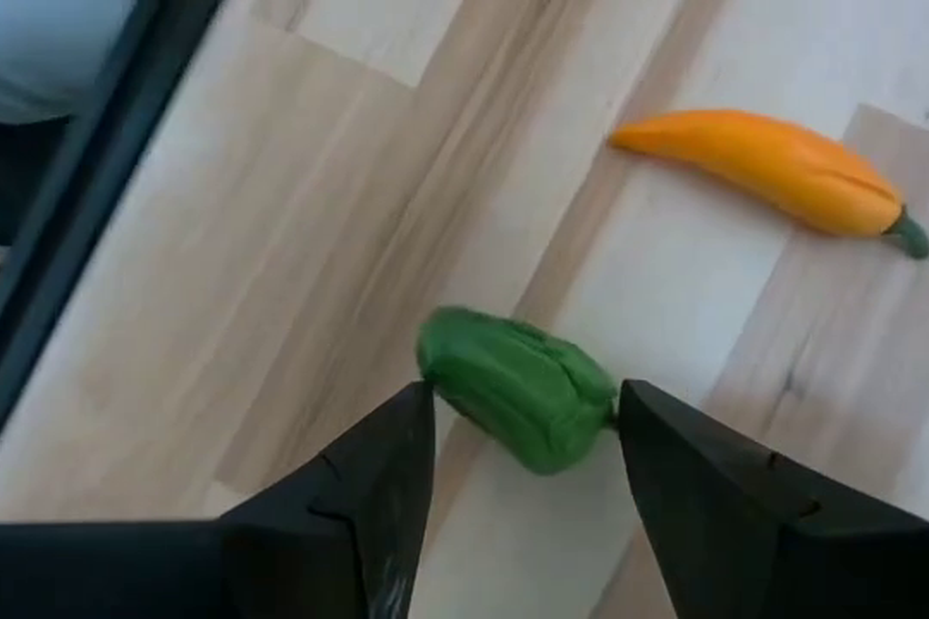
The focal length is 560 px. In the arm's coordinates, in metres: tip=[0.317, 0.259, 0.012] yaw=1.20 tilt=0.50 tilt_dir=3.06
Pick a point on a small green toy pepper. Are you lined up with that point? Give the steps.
Small green toy pepper: at (518, 387)
Where the gripper would land: (527, 408)
Offset right in the picture ~ -0.001 m
Offset up in the picture ~ 0.004 m
Picture right, in the arm's axes = (cos(yaw), sin(yaw)) = (cos(1.20), sin(1.20)) = (0.362, 0.932)
Picture up, in the arm's axes = (-sin(yaw), cos(yaw)) = (-0.932, 0.362)
Move = offset right * picture right + offset up * picture up = -0.001 * (0.362, 0.932) + 0.004 * (-0.932, 0.362) = (-0.004, 0.001) m
New position = tip + move = (0.317, 0.259) + (-0.004, 0.001) = (0.313, 0.260) m
Distance to move = sqrt((-0.004)**2 + 0.001**2) = 0.004 m
Lined up (within 0.02 m)? 0.004 < 0.02, so yes
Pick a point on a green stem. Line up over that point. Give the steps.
Green stem: at (909, 236)
Where the gripper would land: (527, 408)
Offset right in the picture ~ 0.074 m
Offset up in the picture ~ 0.033 m
Picture right, in the arm's axes = (cos(yaw), sin(yaw)) = (cos(1.20), sin(1.20)) = (0.362, 0.932)
Picture up, in the arm's axes = (-sin(yaw), cos(yaw)) = (-0.932, 0.362)
Move = offset right * picture right + offset up * picture up = 0.074 * (0.362, 0.932) + 0.033 * (-0.932, 0.362) = (-0.004, 0.081) m
New position = tip + move = (0.317, 0.259) + (-0.004, 0.081) = (0.313, 0.340) m
Distance to move = sqrt((-0.004)**2 + 0.081**2) = 0.081 m
Lined up already (within 0.02 m)? 0.081 >= 0.02, so no
